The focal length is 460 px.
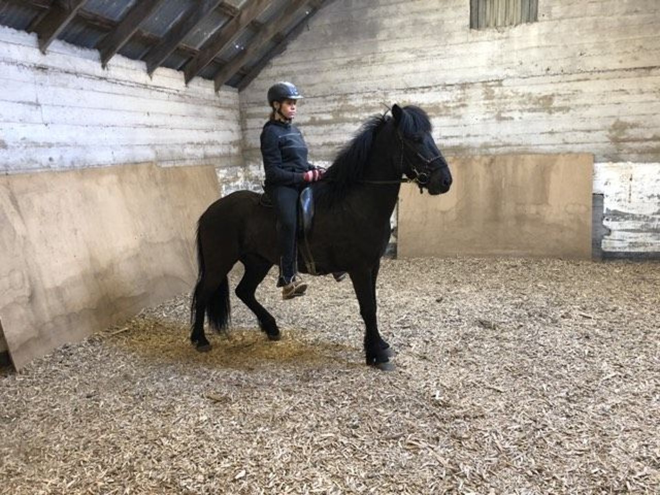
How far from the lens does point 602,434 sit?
2.32 metres

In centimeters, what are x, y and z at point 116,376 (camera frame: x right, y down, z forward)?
(-149, 89, 322)

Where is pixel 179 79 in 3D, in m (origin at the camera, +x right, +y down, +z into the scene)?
(-1.91, -2.14, 5.91)

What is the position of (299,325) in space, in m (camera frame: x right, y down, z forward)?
(-0.26, 0.68, 4.06)

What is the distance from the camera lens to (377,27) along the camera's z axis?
6.41 m

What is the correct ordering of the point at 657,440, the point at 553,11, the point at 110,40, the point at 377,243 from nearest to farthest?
the point at 657,440, the point at 377,243, the point at 110,40, the point at 553,11

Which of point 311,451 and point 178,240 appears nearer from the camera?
point 311,451

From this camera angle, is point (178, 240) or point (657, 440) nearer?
point (657, 440)

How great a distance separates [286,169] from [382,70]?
13.1 feet

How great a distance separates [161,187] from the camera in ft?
17.0

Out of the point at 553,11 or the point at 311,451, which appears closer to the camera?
the point at 311,451

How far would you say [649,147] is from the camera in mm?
5707

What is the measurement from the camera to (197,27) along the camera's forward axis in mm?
5344

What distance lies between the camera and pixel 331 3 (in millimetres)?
6523

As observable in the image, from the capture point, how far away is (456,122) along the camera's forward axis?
20.8 feet

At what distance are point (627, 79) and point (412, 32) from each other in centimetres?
272

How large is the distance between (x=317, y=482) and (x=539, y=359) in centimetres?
191

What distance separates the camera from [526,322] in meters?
3.89

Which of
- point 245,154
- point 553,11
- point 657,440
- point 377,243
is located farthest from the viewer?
point 245,154

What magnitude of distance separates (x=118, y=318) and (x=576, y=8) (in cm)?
627

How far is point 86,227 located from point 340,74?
4.15 metres

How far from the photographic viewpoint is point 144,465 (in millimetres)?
2191

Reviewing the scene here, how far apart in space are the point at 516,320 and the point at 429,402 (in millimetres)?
1668
